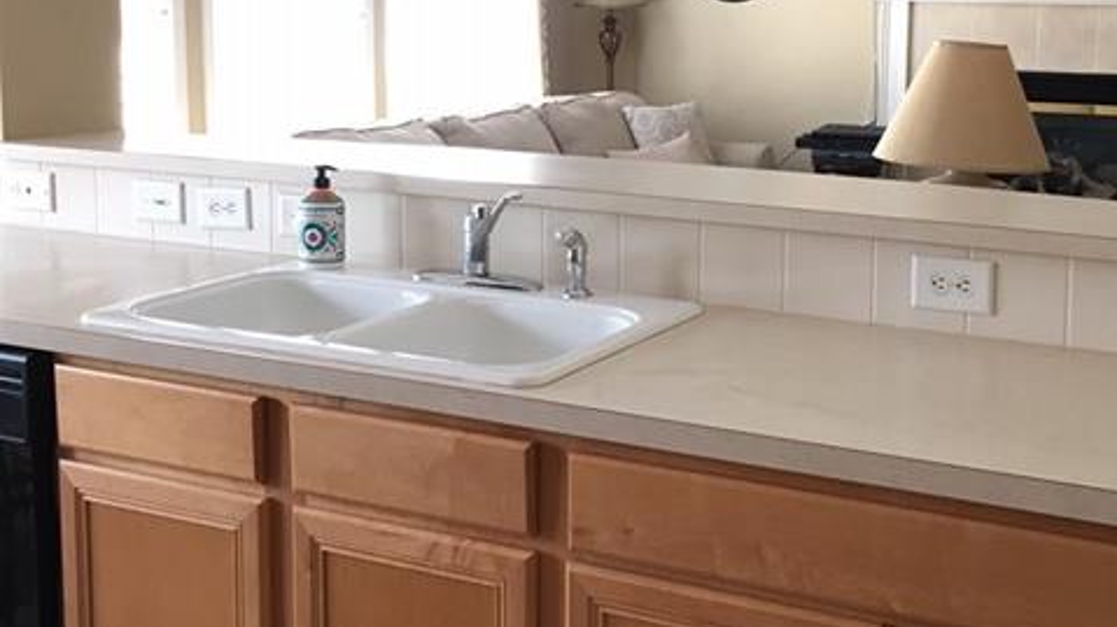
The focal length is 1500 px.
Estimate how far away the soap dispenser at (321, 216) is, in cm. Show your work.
Endpoints: (321, 165), (321, 266)
Real size: about 18.7 cm
Size in the image = 266 - 165 = 101 px
Depth = focal length * real size / size in the image = 1500 * 18.7 / 101 = 277.7 cm
